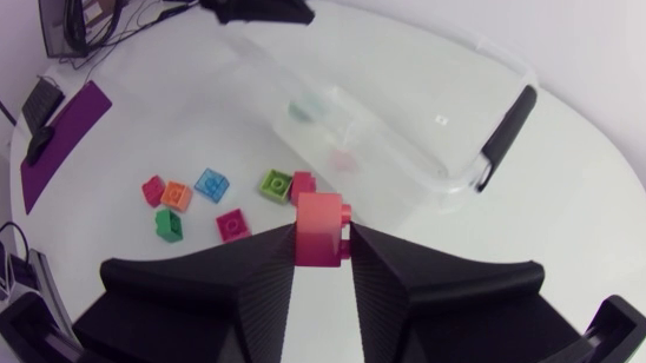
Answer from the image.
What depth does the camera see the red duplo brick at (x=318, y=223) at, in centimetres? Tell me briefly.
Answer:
The red duplo brick at (x=318, y=223) has a depth from the camera of 10.4 centimetres.
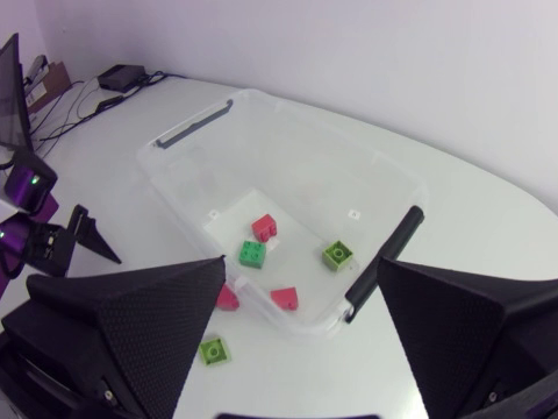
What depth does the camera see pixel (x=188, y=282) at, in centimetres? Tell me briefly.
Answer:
Pixel (x=188, y=282) has a depth from the camera of 7.7 centimetres.
